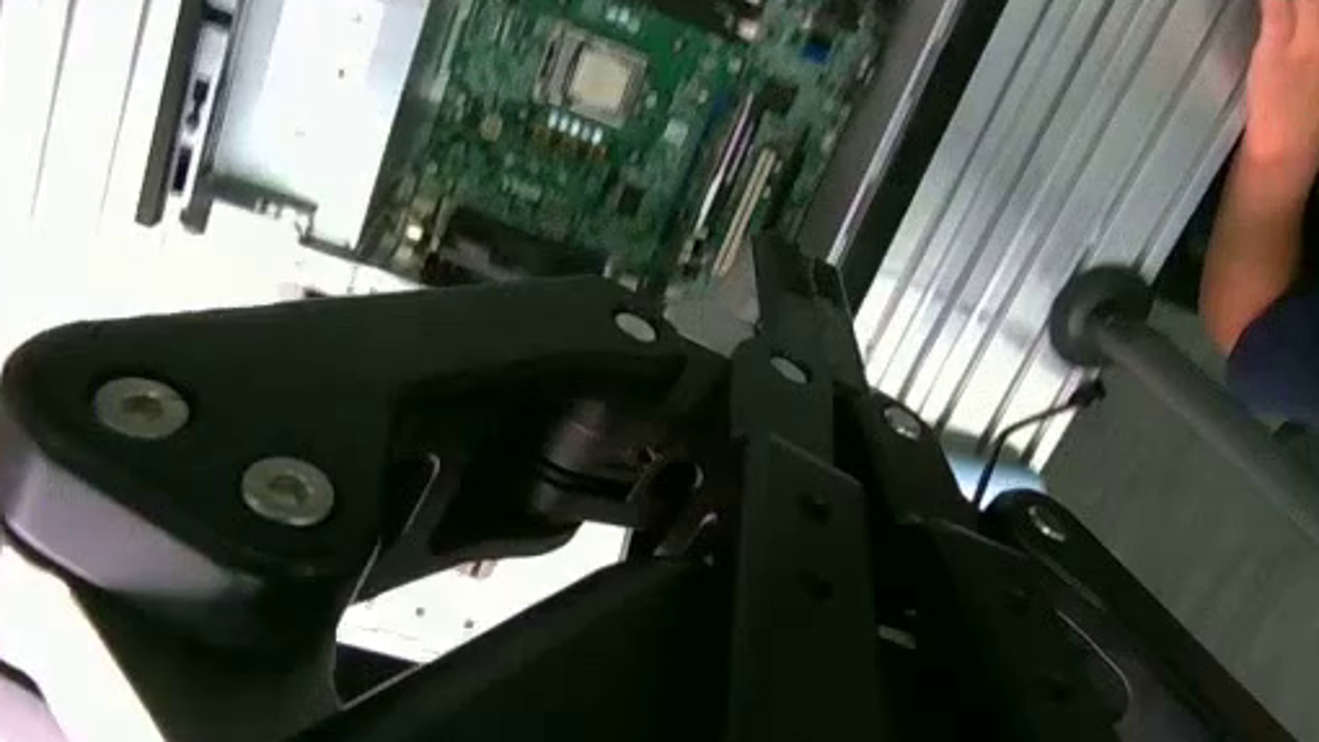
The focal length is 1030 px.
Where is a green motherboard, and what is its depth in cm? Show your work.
Position in the image: (642, 102)
Opposite edges: (452, 37), (806, 202)
Span in pixels = √((806 − 452)² + (202 − 37)²) = 391 px
Real span ≈ 24.8 cm
Depth = focal length × real span ÷ span in pixels = 1030 × 24.8 ÷ 391 = 65.3 cm
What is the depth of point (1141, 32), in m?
0.684
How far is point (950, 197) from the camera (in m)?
0.717
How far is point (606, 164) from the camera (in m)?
0.666
